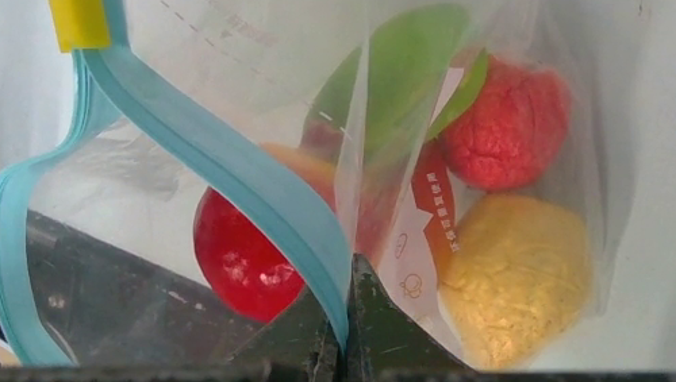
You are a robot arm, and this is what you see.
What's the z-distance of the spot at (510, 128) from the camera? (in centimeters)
28.1 centimeters

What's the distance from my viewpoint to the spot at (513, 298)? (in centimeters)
26.3 centimeters

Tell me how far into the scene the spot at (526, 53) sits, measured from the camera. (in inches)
12.4 inches

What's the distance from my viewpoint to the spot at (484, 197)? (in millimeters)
291 millimeters

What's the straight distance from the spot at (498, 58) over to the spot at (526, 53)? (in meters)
0.022 meters

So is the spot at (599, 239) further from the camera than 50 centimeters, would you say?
nope

